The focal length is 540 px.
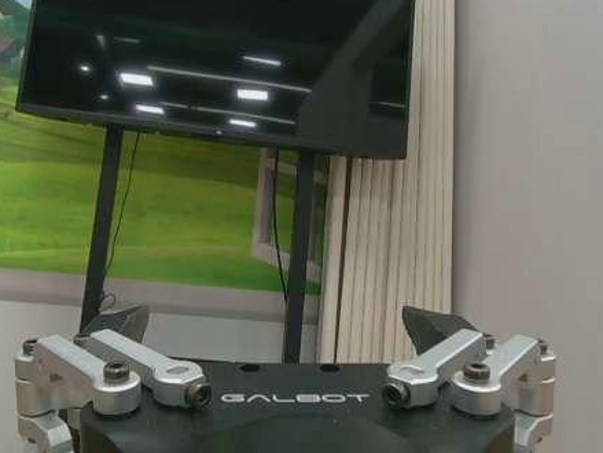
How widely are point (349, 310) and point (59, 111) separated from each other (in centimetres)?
87.5

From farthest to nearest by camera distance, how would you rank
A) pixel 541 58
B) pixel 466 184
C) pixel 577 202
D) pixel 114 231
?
1. pixel 466 184
2. pixel 114 231
3. pixel 541 58
4. pixel 577 202

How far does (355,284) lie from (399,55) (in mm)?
608

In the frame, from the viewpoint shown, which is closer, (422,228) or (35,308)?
(35,308)

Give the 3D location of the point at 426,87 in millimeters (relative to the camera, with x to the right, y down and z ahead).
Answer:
(353, -399, 1552)

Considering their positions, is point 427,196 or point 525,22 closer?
point 525,22

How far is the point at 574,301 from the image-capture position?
1154 mm

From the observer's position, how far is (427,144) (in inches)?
60.66

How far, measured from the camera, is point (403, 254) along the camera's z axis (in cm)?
149.6

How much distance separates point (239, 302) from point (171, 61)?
67.4cm

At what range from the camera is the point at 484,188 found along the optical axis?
1.470 metres

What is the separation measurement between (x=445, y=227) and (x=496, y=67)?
44.7 cm

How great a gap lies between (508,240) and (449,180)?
0.259 metres

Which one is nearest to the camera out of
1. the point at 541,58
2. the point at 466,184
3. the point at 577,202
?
the point at 577,202

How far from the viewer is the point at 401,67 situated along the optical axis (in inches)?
54.83

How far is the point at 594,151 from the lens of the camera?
1133 millimetres

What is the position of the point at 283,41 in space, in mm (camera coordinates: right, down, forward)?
(-46, -461, 1319)

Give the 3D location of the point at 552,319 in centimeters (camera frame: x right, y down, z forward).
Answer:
(53.2, 19.6, 121.1)

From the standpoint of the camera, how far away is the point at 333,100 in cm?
134.5

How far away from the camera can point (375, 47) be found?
137.9 cm

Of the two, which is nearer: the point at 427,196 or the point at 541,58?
the point at 541,58

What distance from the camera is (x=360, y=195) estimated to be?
1477 millimetres

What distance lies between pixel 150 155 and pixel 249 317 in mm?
528
